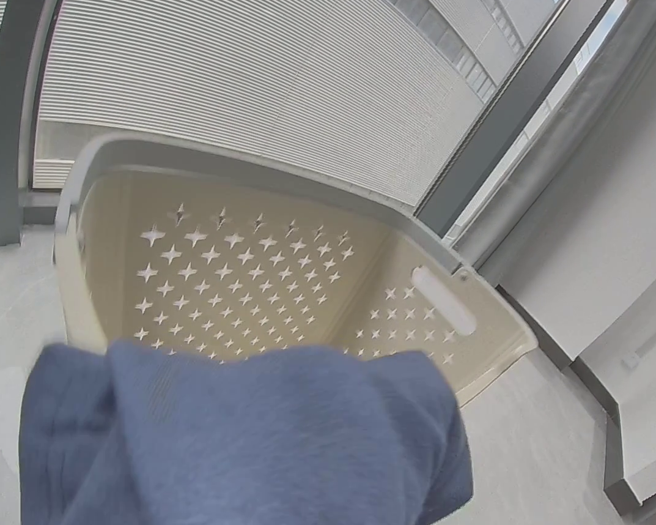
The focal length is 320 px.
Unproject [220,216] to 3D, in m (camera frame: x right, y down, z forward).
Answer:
(-0.099, -0.045, 0.293)

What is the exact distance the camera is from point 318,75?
0.757 m

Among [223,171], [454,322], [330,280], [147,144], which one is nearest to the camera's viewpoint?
[147,144]

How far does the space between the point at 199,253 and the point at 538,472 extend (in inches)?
38.49

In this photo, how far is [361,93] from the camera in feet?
2.762

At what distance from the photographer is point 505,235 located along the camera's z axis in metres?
1.448

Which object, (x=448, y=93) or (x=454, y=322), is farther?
(x=448, y=93)

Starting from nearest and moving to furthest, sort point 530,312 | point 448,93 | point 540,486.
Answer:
point 540,486, point 448,93, point 530,312

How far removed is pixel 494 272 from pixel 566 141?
0.726 meters

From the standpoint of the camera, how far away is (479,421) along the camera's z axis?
0.711 meters

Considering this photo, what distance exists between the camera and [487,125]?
128.5cm

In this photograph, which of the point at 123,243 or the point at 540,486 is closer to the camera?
the point at 123,243

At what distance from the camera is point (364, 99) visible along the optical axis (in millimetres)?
858

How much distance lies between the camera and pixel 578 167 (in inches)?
51.36

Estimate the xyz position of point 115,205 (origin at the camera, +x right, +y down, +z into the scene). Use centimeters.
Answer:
(-15.6, -4.9, 21.5)

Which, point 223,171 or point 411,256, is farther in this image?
point 411,256

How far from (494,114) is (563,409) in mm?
1315

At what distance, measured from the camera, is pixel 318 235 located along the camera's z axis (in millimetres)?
378

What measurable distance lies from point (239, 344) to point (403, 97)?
2.768 feet

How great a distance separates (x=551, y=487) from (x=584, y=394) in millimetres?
1161

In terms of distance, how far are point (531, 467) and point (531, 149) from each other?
1320 mm

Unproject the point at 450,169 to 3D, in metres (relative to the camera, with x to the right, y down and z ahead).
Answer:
(0.532, -0.428, 1.374)

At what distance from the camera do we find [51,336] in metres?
0.394
